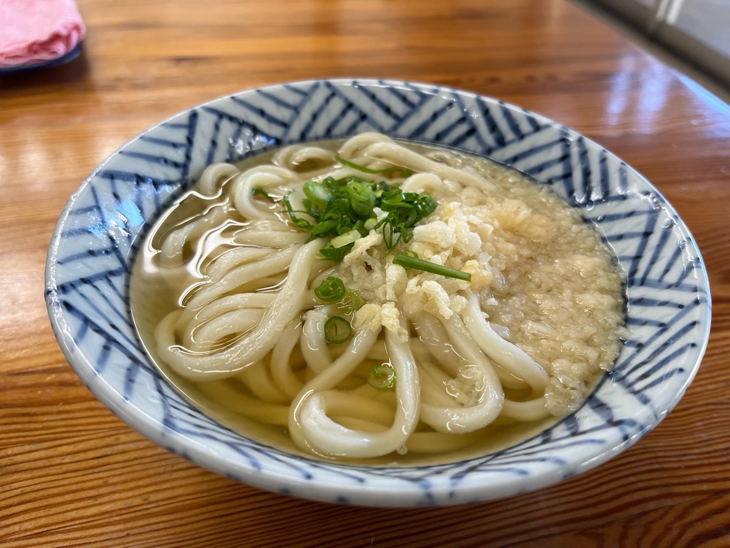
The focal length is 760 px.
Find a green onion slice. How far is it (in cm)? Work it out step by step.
Position in the image: (430, 266)
Edges: (393, 258), (471, 277)
Apparent size = √((471 - 393)² + (277 - 258)²) = 80 px
Actual size ≈ 2.5 cm
Depth = focal length · actual size / apparent size = 760 · 2.5 / 80 = 23.8 cm
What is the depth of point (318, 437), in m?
0.212
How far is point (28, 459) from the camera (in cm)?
21.9
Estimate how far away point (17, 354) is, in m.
0.245
